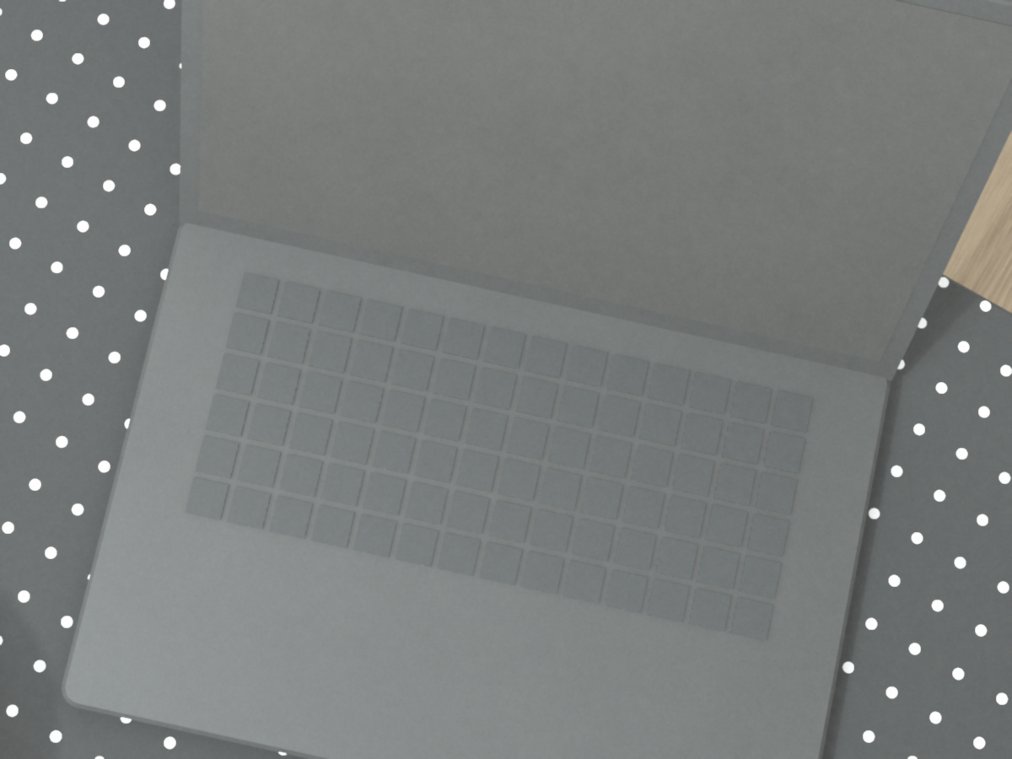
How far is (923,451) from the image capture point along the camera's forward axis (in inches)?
31.22

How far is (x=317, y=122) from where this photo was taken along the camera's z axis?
2.389 feet

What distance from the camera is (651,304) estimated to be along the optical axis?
2.541ft

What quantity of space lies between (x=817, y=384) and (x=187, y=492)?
287mm

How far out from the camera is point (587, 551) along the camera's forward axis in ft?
2.516

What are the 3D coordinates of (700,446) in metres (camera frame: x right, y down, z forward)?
(0.087, 0.030, 0.776)

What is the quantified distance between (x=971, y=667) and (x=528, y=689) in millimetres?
201

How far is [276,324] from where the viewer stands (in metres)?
0.777

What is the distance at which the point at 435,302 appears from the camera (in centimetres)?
78.3

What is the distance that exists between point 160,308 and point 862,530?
331 millimetres

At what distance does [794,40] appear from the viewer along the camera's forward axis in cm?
66.1

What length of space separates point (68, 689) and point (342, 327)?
19.8cm

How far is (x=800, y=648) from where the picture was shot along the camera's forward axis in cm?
76.5

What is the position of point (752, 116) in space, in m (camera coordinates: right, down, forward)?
(0.098, -0.105, 0.690)
